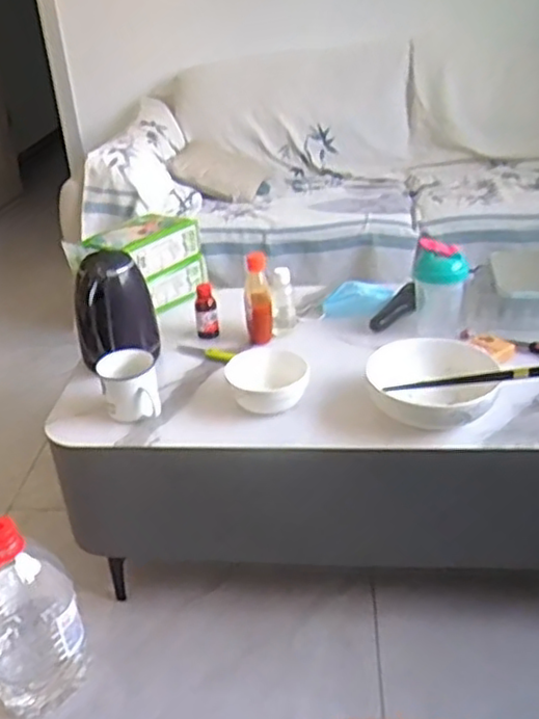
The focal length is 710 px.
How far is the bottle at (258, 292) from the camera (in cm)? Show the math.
Edges: (252, 251), (262, 345)
Actual size ≈ 18.1 cm
Size in pixels = √((262 − 252)² + (345 − 251)²) = 95 px
Depth = focal length × actual size / size in pixels = 710 × 18.1 / 95 = 135.3 cm
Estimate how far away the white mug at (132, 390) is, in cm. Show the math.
Edges: (128, 349), (128, 423)
Actual size ≈ 12.4 cm
Size in pixels = 423 − 349 = 74 px
Depth = focal length × actual size / size in pixels = 710 × 12.4 / 74 = 119.0 cm
